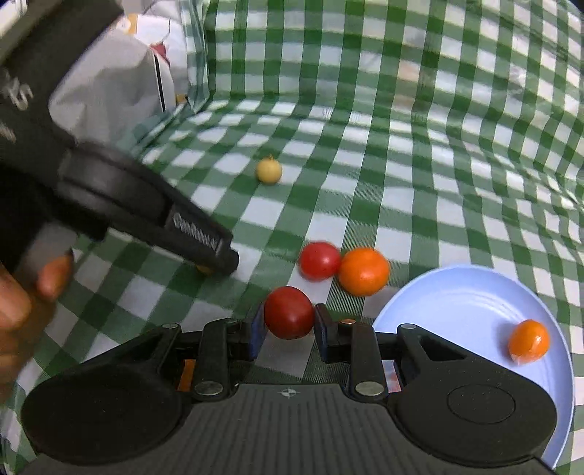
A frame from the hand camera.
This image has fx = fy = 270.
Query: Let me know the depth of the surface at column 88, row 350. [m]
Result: 0.159m
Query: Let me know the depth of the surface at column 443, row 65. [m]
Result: 0.297m
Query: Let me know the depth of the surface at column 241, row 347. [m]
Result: 0.092m
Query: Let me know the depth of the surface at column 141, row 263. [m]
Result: 0.212m
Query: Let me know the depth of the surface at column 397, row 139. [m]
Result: 0.332m
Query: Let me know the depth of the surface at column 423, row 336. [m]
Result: 0.083m
